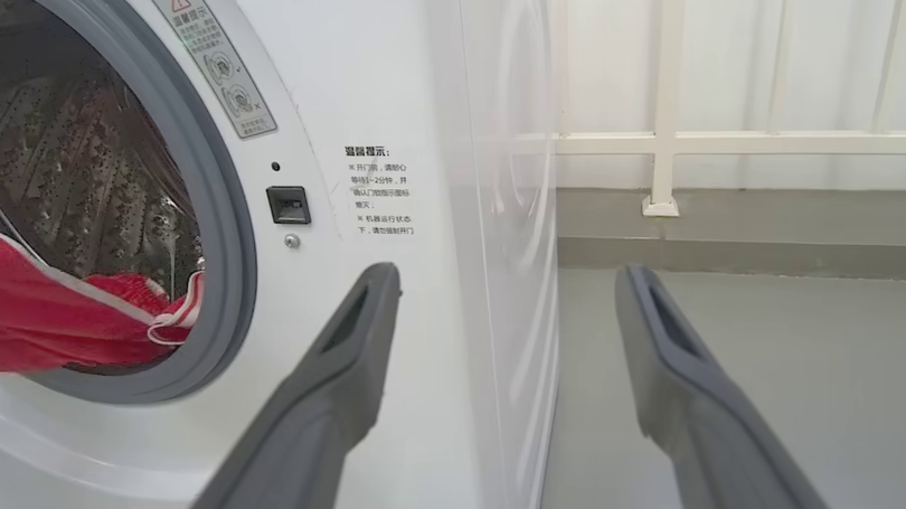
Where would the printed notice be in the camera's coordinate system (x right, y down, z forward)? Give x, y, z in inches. [-2.1, -0.4, 10.9]
